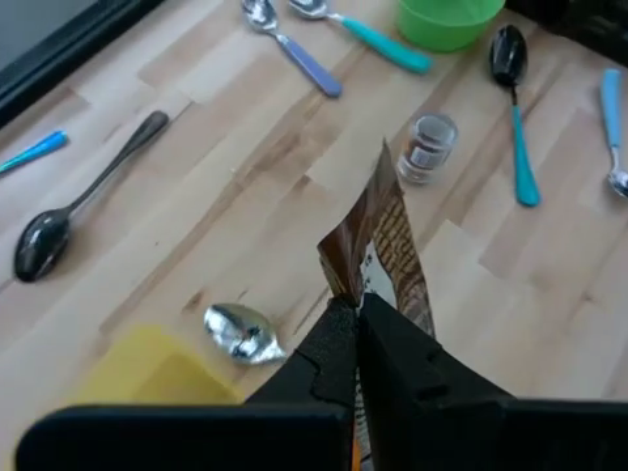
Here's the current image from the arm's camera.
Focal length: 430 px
What's nearer the camera in this picture, the packet at <360, 293> or the point at <136, 360>? Reply in plain English.
Answer:
Checking the packet at <360, 293> against the point at <136, 360>, the one with less depth is the packet at <360, 293>.
At what distance from the camera does the point at <9, 30> appear? Reply in plain English.
Answer:
The camera depth at the point at <9, 30> is 52cm.
In this picture, how far from the camera is the point at <346, 62>? Reply in plain English.
Answer:
The depth of the point at <346, 62> is 46cm.
Give me the depth of the point at <55, 331>. Reply in plain English.
Answer:
The camera depth at the point at <55, 331> is 35cm.
From where this photo was taken, how far away is the point at <30, 398>? Reply in plain English.
Answer:
The camera's distance to the point at <30, 398> comes out to 33cm.
Is the point at <483, 140> in excess of 20cm from the lens?
Answer:
Yes.
